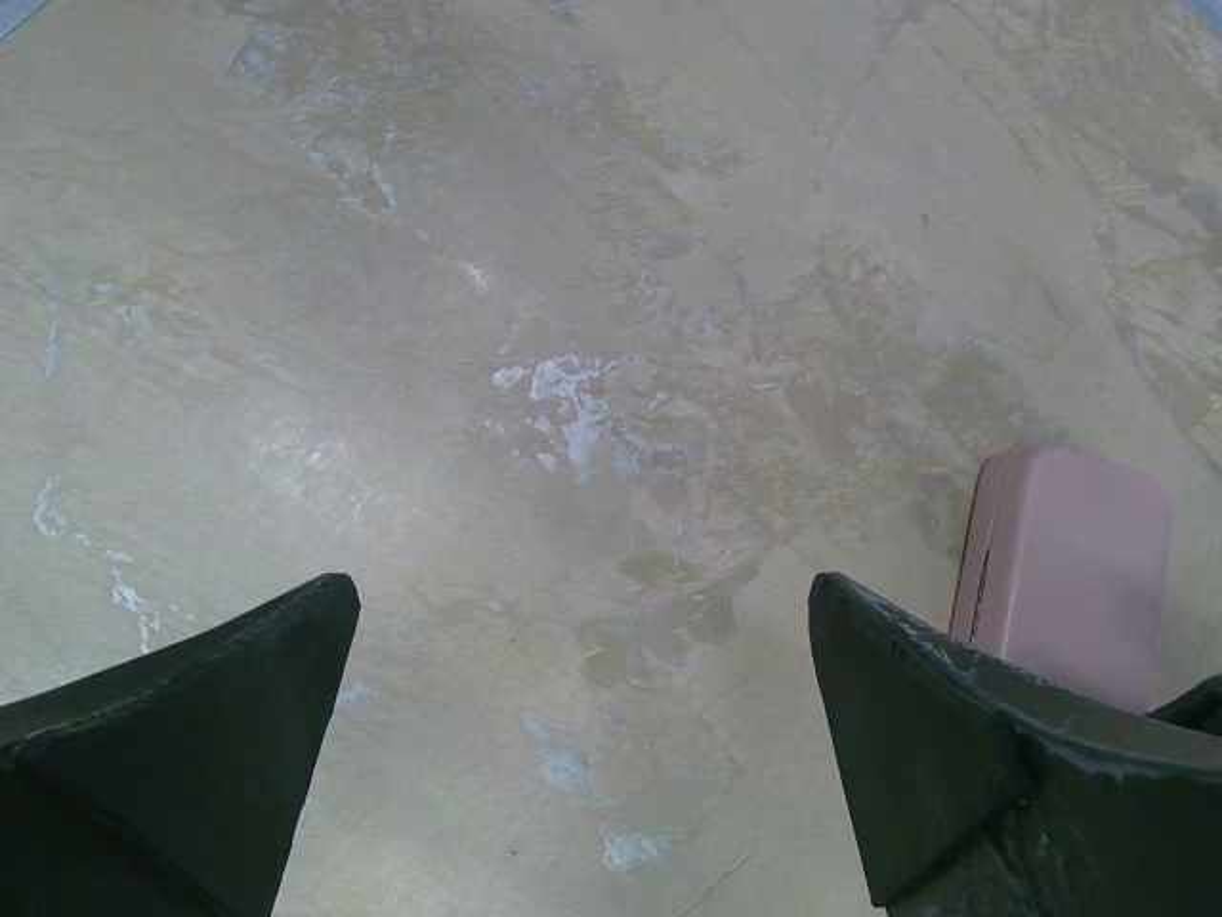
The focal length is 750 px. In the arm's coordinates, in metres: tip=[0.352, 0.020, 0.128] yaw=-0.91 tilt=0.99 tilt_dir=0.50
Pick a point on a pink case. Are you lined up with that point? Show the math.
Pink case: at (1062, 577)
Going straight down, the gripper lands at: (519, 581)
Gap right in the image ≈ 0.198 m
Gap up in the image ≈ 0.001 m
Image right, in the arm's axes = (cos(yaw), sin(yaw)) = (cos(-0.91), sin(-0.91)) = (0.614, -0.790)
Image up, in the arm's axes = (-sin(yaw), cos(yaw)) = (0.790, 0.614)
Move = gap right × image right + gap up × image up = 0.198 × (0.614, -0.790) + 0.001 × (0.790, 0.614) = (0.122, -0.156) m
Goal = tip + move = (0.352, 0.020) + (0.122, -0.156) = (0.474, -0.136) m
Length of the move = √(0.122² + (-0.156)²) = 0.198 m
Lined up (within 0.02 m)? 0.198 ≥ 0.02, so no
